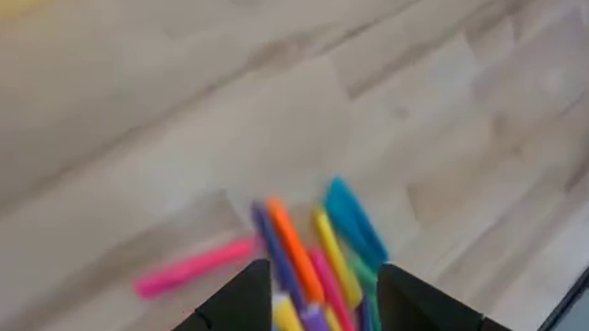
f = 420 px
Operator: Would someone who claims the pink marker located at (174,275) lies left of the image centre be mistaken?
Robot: No
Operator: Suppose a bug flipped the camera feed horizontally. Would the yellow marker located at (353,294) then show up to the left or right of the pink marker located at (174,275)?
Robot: Left
